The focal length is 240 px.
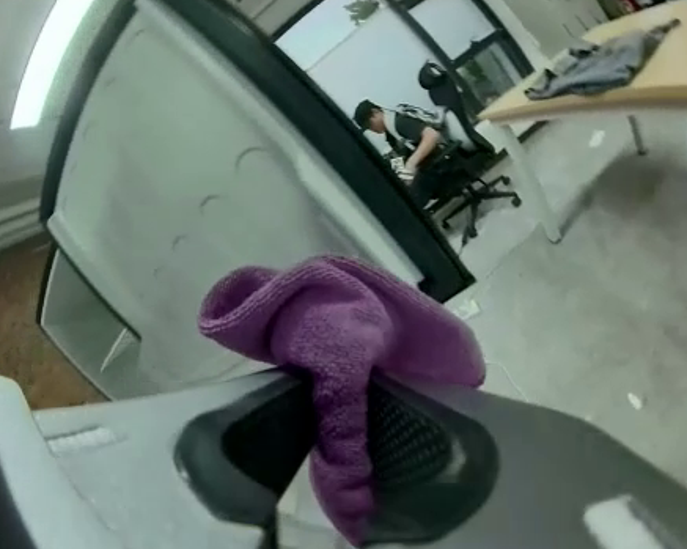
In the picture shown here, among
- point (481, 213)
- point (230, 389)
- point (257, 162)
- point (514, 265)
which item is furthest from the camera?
point (481, 213)

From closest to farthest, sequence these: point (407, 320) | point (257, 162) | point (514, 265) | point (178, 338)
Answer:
1. point (407, 320)
2. point (257, 162)
3. point (178, 338)
4. point (514, 265)

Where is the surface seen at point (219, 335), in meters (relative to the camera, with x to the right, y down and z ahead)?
(-0.055, 0.028, 0.098)

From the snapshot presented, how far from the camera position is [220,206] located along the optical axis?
0.590 feet

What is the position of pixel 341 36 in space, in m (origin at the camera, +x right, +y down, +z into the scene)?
(-0.002, -2.392, 1.738)

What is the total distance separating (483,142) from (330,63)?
5.530 ft

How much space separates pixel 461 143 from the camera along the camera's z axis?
5.025 feet

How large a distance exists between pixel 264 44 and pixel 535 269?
1304 mm

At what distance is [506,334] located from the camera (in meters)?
0.875

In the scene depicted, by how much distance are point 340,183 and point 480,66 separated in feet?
10.877

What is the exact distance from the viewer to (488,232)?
4.608 feet

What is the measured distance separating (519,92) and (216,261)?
122.5 centimetres

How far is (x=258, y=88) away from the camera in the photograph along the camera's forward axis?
0.127m

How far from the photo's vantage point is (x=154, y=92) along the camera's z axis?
126mm

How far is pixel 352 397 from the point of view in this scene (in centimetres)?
9.0

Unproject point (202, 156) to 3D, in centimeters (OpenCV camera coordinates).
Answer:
(-11.4, -9.3, 16.0)

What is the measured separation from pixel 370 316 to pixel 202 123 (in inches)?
7.32

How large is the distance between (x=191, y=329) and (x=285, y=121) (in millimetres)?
264

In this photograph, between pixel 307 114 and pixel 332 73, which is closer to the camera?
pixel 307 114

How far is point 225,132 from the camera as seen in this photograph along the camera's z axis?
152 mm

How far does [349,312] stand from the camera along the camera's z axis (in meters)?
0.094

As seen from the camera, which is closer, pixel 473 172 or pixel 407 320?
pixel 407 320

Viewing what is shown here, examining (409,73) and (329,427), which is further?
(409,73)
